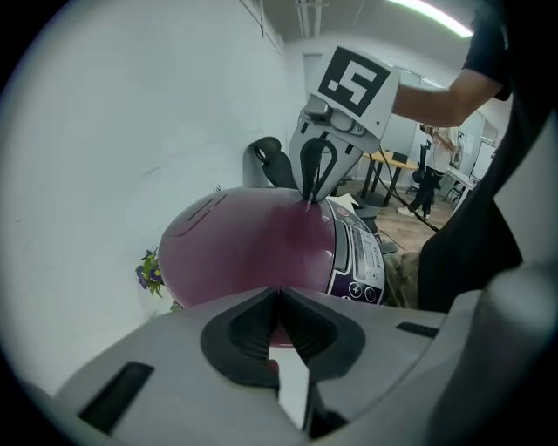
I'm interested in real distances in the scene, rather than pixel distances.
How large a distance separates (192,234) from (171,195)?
0.980ft

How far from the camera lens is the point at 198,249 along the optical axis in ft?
0.441

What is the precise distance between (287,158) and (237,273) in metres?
1.142

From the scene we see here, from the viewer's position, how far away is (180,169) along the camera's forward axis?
0.348 m

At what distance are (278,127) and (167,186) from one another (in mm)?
1460

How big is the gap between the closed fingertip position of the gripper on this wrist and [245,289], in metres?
0.040

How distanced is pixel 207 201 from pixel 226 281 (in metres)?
0.133

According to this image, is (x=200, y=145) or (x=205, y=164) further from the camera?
(x=205, y=164)

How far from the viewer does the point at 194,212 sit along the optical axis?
0.174m

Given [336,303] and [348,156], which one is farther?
[348,156]

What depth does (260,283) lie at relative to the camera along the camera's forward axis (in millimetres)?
118

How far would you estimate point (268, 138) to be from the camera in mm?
862

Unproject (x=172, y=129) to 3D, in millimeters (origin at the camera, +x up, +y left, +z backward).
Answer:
(282, 317, -280)

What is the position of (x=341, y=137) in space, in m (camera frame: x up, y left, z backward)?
(0.104, -0.077, -0.133)

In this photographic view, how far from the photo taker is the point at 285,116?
157.6 centimetres

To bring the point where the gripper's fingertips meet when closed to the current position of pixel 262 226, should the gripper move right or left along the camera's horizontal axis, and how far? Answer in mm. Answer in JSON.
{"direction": "left", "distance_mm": 25}

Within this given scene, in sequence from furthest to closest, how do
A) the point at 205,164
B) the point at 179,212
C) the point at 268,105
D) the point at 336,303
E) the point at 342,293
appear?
1. the point at 268,105
2. the point at 205,164
3. the point at 179,212
4. the point at 342,293
5. the point at 336,303

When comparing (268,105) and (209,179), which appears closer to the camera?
(209,179)

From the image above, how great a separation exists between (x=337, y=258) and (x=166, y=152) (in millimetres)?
484

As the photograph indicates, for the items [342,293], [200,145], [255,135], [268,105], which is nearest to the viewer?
[342,293]

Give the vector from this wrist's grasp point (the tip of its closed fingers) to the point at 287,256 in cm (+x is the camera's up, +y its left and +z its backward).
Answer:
(1.9, -0.2, -2.1)

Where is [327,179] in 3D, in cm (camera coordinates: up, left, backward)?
(6.1, -6.9, -17.2)

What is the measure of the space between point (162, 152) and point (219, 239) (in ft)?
1.195

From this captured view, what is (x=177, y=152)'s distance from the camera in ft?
1.054

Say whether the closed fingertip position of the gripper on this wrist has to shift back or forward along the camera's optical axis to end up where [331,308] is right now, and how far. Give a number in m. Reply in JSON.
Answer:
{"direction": "back", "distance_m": 0.045}

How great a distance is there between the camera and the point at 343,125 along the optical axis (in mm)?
118

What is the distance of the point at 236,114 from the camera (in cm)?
57.4
